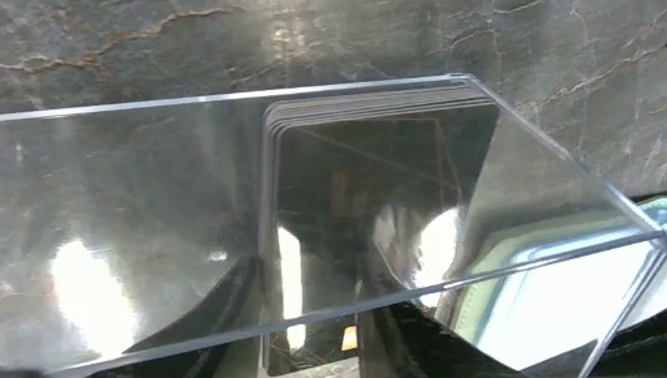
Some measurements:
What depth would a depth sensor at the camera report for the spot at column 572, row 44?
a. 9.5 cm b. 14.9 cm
b. 14.9 cm
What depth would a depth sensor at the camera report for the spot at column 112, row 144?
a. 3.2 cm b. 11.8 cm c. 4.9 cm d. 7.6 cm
b. 11.8 cm
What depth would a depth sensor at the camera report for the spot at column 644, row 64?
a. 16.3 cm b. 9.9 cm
a. 16.3 cm
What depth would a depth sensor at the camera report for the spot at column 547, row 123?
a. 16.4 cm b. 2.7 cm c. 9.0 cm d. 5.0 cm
a. 16.4 cm
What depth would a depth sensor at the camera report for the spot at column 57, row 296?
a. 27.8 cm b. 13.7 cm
b. 13.7 cm
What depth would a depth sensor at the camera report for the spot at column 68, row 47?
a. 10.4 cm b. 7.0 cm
a. 10.4 cm
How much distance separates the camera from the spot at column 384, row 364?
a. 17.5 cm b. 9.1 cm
b. 9.1 cm
